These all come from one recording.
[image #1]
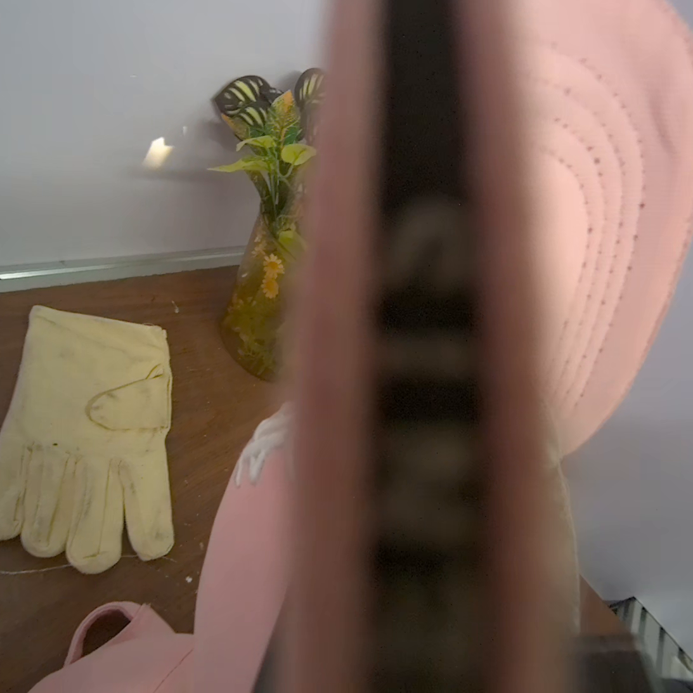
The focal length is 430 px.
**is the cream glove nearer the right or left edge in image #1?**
left

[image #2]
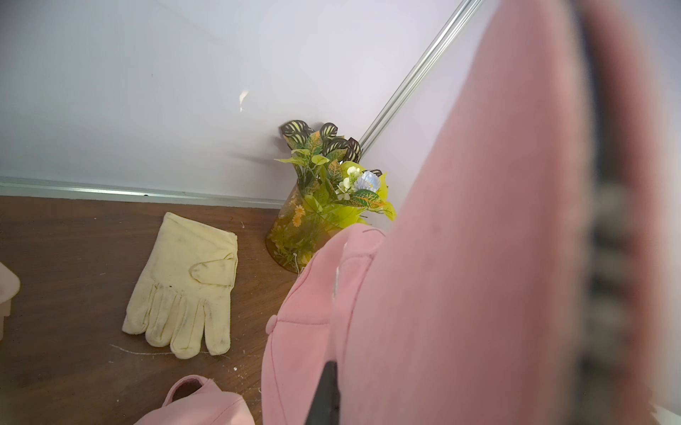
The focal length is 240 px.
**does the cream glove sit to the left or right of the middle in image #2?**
left

